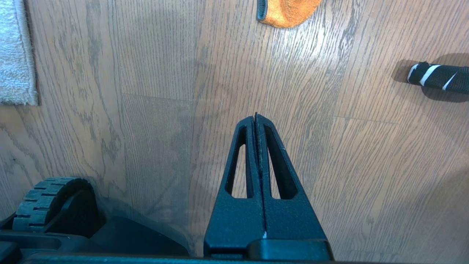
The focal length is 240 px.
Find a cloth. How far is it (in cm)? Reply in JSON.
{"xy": [280, 13], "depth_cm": 35.2}
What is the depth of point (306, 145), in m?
0.452
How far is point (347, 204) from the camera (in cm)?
50.5
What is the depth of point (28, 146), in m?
0.464
